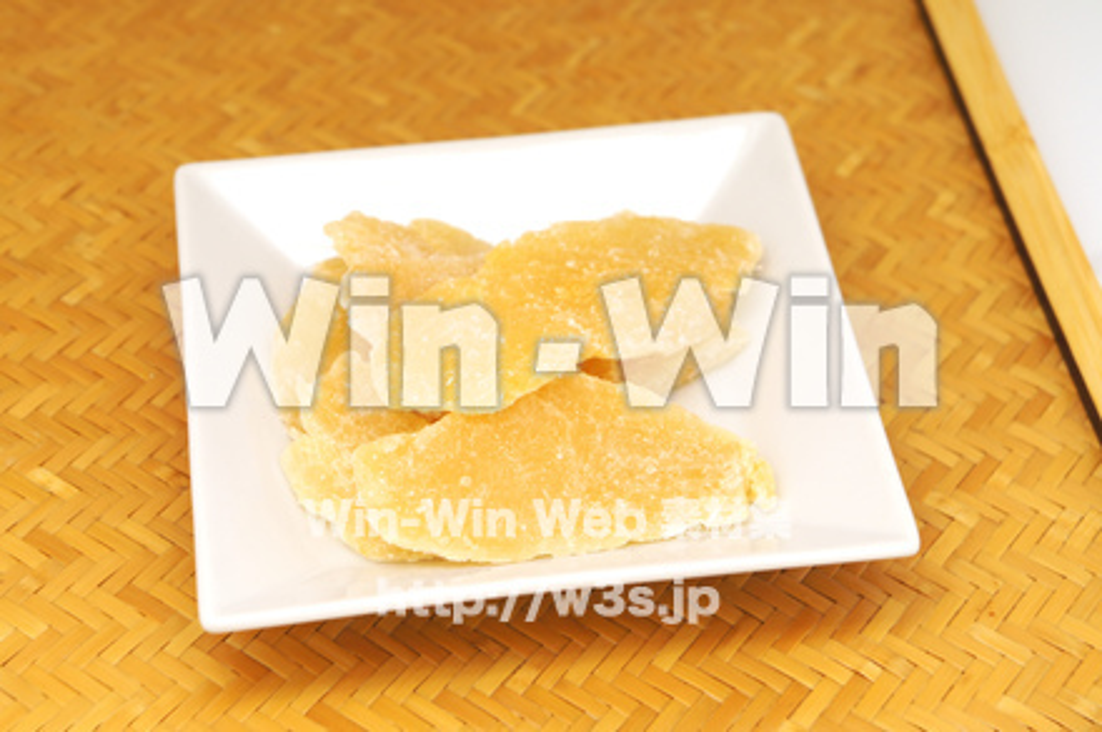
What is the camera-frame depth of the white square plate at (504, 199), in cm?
57.6
